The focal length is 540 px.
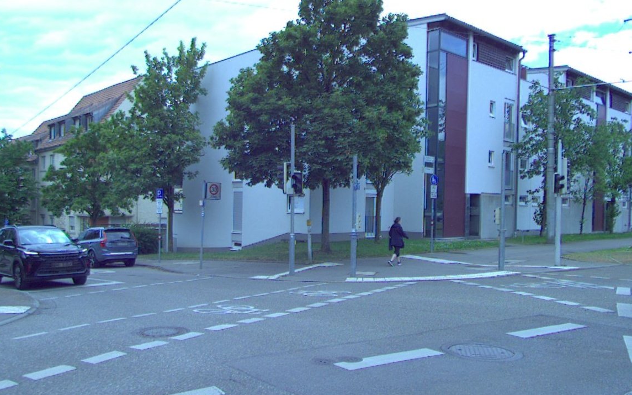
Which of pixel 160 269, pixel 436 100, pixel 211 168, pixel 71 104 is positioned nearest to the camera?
pixel 160 269

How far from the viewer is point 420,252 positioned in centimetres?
2212

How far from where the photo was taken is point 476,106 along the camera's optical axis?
31.6 m

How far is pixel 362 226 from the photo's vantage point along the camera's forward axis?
2893 centimetres

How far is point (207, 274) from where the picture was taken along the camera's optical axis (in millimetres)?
15563

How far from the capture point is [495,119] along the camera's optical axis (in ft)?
109

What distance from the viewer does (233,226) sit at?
29.7m

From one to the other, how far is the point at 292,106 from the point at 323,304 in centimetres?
1082

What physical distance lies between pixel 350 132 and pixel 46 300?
10.7 meters

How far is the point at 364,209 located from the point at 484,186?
22.8 feet

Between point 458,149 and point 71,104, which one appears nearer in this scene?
point 458,149

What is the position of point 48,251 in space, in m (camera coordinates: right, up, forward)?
(-6.97, -1.34, 13.40)

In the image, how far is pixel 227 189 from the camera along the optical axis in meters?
30.0

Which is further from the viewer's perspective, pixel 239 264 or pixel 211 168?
pixel 211 168

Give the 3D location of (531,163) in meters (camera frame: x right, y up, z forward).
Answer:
(12.04, 1.82, 32.83)

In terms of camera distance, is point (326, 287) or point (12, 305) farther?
point (326, 287)

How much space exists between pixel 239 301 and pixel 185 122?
999 inches

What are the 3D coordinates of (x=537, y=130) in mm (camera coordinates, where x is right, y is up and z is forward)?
(12092, 3565, 32122)

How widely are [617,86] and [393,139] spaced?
3526 cm

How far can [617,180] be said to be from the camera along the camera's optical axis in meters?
39.7

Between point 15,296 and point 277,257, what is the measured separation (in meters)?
11.0

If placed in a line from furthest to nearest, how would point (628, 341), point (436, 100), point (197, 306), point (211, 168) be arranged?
point (211, 168)
point (436, 100)
point (197, 306)
point (628, 341)

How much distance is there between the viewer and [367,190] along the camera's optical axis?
29.1 meters
